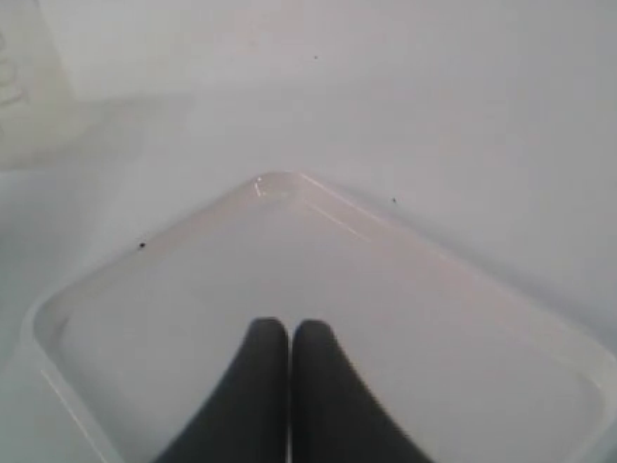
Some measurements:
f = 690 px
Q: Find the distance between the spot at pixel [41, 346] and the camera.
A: 33.2 centimeters
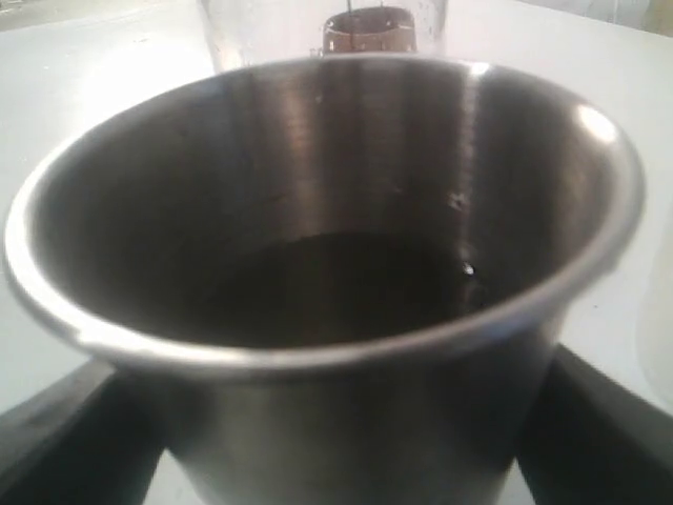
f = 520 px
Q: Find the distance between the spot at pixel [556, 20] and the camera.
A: 56.9 centimeters
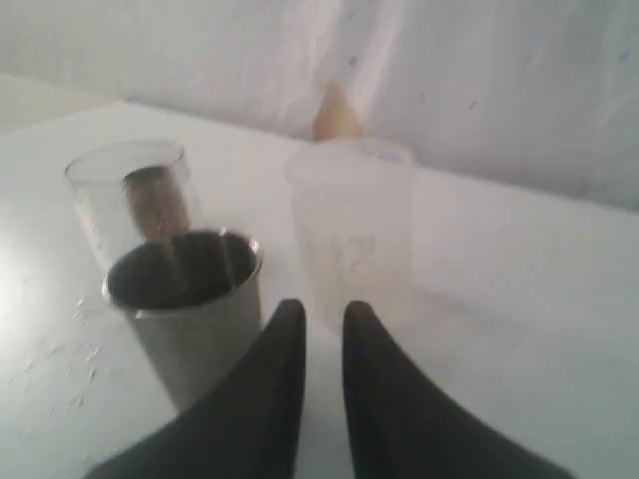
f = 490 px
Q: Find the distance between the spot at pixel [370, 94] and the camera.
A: 74.0 centimeters
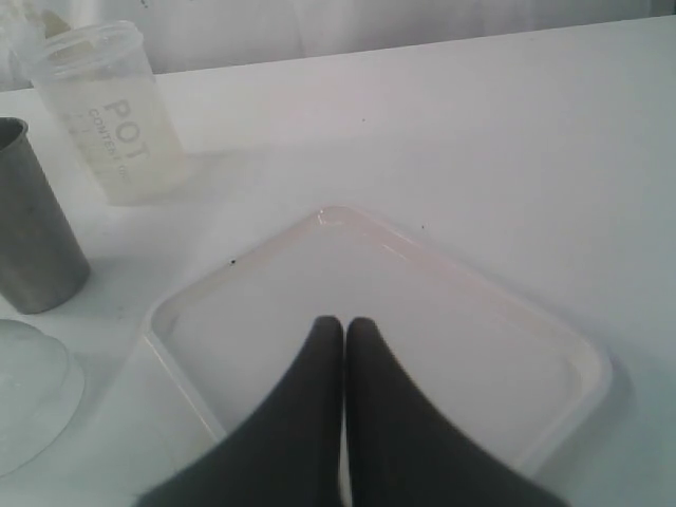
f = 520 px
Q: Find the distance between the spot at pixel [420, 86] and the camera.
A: 60.8 centimeters
